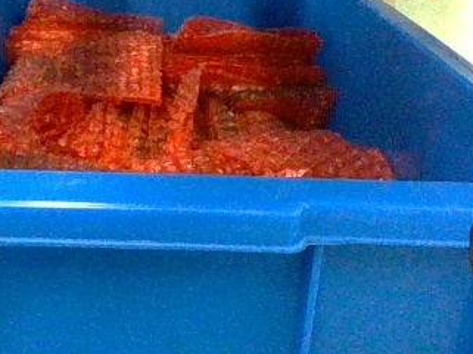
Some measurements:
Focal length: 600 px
Give me the in-plane correction for aiming the gripper at the blue bin at <167, 311>. Use millimetres. Positive means right and down. -> -12, +102
From the fingertips, how far forward (along the gripper axis) is the blue bin at <167, 311> in millimetres? -> 74
